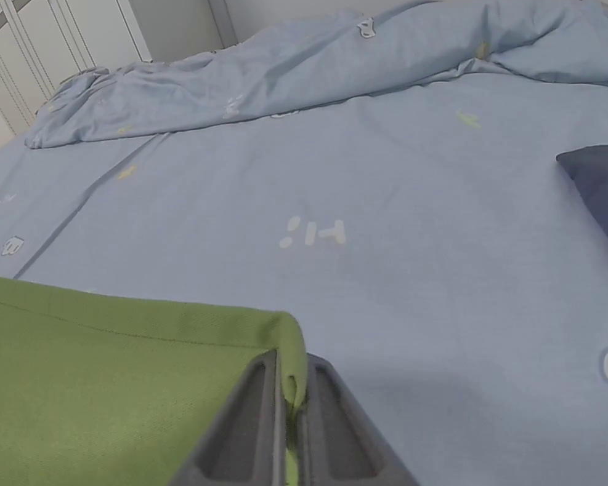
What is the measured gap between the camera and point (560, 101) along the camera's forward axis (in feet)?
0.970

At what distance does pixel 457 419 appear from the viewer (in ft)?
0.447

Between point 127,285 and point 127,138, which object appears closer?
point 127,285

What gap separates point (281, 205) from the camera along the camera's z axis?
10.71 inches

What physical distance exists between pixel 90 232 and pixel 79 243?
18mm

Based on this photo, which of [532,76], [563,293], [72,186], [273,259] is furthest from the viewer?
[72,186]

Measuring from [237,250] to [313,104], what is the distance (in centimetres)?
26.0

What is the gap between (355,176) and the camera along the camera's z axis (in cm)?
28.0

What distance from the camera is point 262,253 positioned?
0.783 ft

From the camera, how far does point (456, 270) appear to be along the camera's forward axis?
192mm

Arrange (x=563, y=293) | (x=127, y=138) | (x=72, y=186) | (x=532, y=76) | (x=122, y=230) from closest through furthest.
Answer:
(x=563, y=293), (x=122, y=230), (x=532, y=76), (x=72, y=186), (x=127, y=138)

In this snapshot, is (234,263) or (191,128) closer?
(234,263)

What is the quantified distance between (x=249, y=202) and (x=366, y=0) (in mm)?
1229

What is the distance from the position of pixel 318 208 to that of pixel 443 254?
0.344ft

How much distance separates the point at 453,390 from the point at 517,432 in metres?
0.037

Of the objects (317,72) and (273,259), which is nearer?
(273,259)

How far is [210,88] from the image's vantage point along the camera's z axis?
0.459 metres

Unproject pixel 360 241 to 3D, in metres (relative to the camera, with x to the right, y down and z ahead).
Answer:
(0.040, -0.001, 0.226)

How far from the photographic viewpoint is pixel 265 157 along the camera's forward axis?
337mm

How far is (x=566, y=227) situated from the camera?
19.0 centimetres

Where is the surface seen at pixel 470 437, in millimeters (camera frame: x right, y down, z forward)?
(77, 91, 129)

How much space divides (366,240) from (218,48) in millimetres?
1485

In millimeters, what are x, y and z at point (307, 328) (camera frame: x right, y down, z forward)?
(2, 50, 188)
